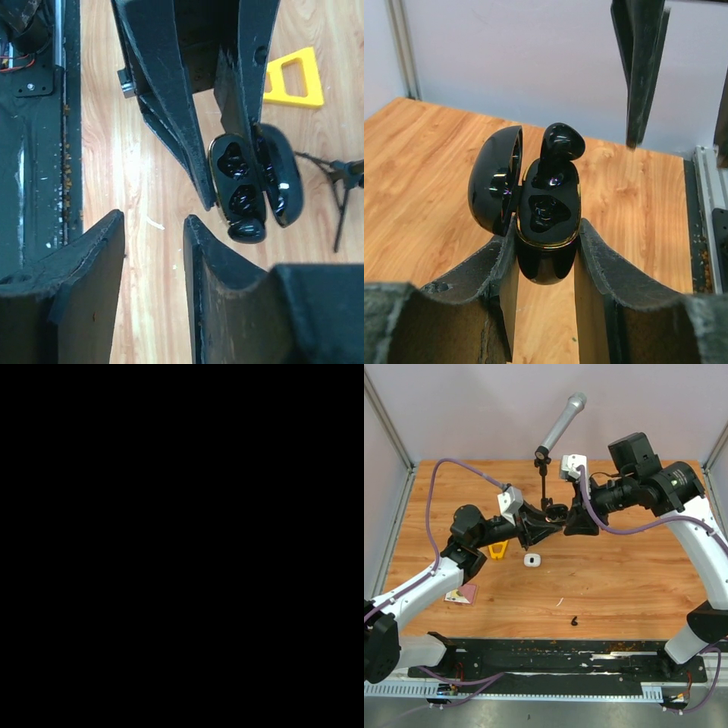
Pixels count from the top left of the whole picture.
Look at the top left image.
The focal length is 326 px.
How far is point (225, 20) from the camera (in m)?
0.157
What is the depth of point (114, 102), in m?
0.530
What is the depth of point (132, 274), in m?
0.488
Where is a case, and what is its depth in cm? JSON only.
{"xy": [242, 182], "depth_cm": 16.6}
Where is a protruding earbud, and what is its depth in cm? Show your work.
Location: (247, 229)
Endpoints: (228, 231), (265, 231)
Apparent size = 265 - 228 = 37 px
Actual size ≈ 1.8 cm
Depth = focal length * actual size / apparent size = 326 * 1.8 / 37 = 15.9 cm
